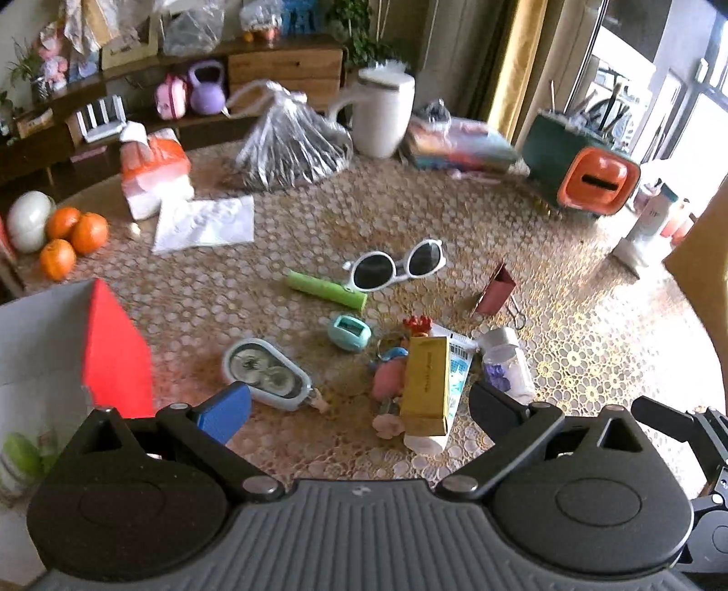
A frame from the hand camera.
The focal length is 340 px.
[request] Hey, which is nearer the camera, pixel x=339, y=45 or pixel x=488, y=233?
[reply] Pixel x=488, y=233.
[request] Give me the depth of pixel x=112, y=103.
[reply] 1119 millimetres.
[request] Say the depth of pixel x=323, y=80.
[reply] 1262 millimetres.
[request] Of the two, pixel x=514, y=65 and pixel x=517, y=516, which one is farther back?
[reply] Pixel x=514, y=65.
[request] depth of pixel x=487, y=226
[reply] 442 millimetres.
